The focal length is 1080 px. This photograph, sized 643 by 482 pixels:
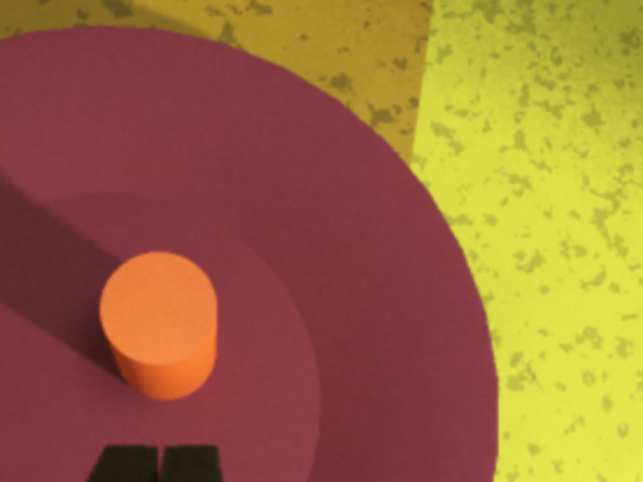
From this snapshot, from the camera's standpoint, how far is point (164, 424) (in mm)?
302

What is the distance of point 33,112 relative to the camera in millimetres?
319

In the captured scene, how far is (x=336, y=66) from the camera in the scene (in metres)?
0.348

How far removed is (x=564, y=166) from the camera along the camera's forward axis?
1.130ft

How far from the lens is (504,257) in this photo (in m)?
0.333

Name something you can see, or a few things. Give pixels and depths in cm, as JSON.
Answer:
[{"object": "cylinder", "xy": [161, 324], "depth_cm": 26.2}]

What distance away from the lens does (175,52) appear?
323mm
